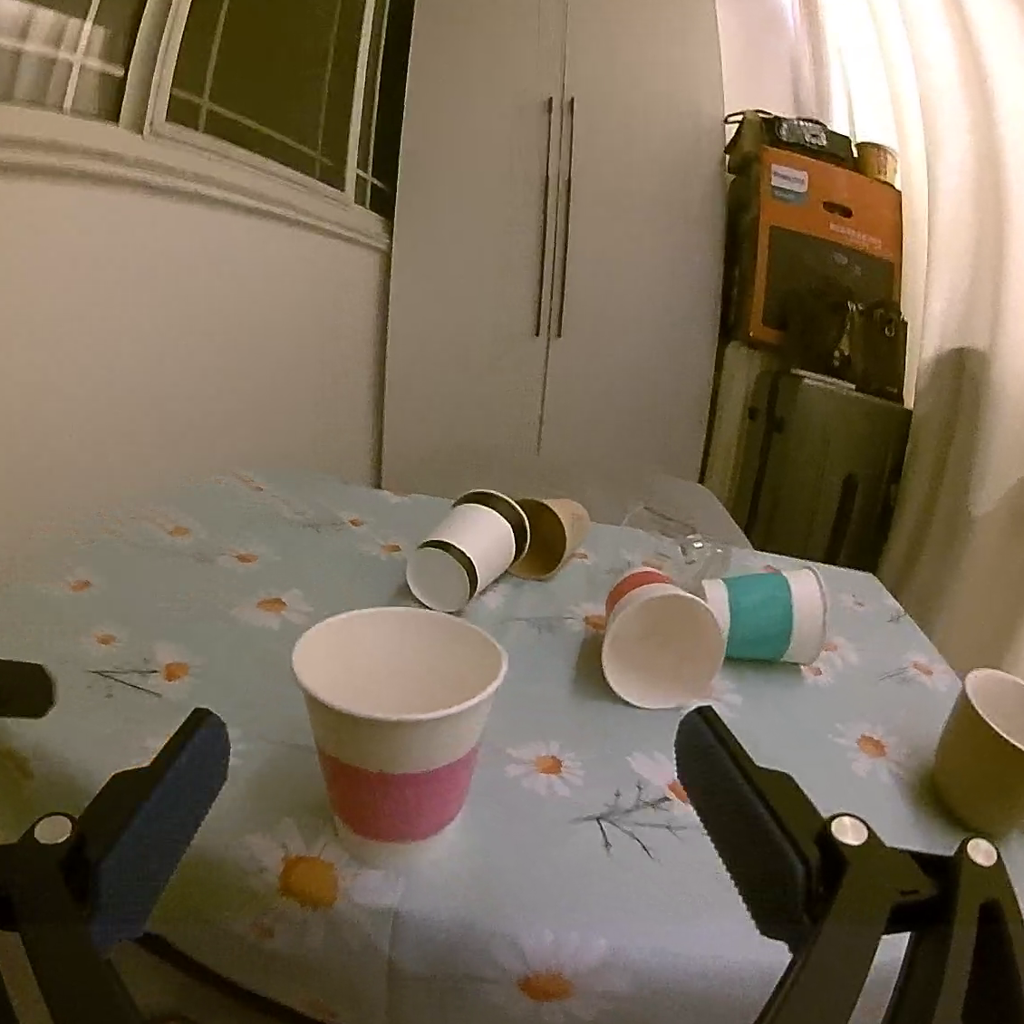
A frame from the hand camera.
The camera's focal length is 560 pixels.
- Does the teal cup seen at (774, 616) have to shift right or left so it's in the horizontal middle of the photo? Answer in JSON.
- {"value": "left"}
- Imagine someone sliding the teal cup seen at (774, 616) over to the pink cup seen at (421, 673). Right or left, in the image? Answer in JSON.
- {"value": "left"}
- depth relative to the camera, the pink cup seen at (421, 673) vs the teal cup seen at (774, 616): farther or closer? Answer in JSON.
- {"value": "closer"}
